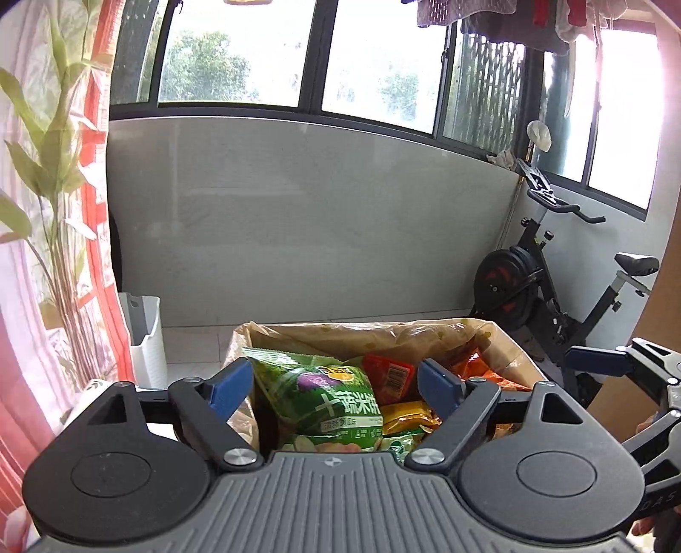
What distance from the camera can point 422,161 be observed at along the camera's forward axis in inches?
59.24

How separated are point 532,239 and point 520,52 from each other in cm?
148.3

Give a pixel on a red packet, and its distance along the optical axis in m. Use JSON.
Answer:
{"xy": [390, 378], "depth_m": 0.348}

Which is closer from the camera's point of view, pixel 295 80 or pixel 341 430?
pixel 341 430

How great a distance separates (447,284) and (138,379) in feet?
5.766

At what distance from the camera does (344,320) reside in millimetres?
1797

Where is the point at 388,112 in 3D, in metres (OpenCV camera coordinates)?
(0.288, -0.926, 1.476)

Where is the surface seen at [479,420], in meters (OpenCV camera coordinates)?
(0.038, 0.035, 0.073)

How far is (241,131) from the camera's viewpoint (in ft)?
3.853

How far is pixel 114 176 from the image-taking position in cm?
105.1

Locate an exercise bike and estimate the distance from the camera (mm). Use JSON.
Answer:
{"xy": [521, 276], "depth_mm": 1483}

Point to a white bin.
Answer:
(144, 336)

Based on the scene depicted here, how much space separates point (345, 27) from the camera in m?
1.187

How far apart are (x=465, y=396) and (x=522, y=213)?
80.04 inches

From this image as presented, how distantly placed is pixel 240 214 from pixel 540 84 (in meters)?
2.135

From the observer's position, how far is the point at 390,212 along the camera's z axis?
157.7cm

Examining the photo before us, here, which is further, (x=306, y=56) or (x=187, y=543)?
(x=306, y=56)

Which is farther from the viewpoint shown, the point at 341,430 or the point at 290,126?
the point at 290,126

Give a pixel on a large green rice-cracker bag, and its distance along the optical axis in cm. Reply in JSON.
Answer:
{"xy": [323, 400], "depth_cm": 24.3}

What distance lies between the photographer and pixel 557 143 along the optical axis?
1.550 meters

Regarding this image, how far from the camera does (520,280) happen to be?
4.903 feet

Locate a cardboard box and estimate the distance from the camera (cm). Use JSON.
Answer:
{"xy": [515, 361], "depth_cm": 31.3}
